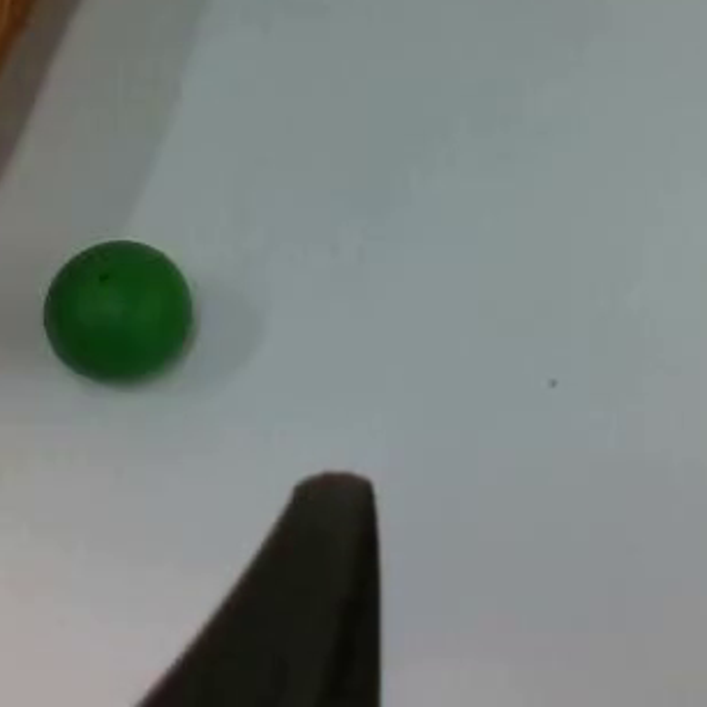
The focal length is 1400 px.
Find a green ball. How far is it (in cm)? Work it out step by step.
Location: (116, 310)
Opposite edges: (68, 366), (172, 261)
Apparent size = sqrt((172 - 68)**2 + (366 - 261)**2) = 148 px
Real size ~ 4.4 cm
Distance from the camera = focal length * real size / apparent size = 1400 * 4.4 / 148 = 41.6 cm
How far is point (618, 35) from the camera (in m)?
0.55
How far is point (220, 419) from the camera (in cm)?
43.5
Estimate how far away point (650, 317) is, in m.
0.46
